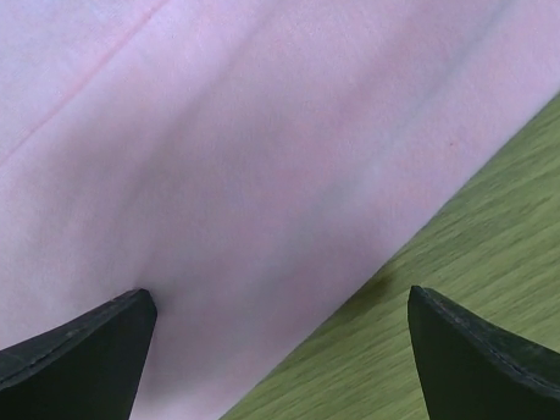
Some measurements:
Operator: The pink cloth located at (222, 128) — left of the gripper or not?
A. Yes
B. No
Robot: A. Yes
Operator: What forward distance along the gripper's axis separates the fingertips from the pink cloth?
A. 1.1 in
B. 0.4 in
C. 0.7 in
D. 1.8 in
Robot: A. 1.1 in
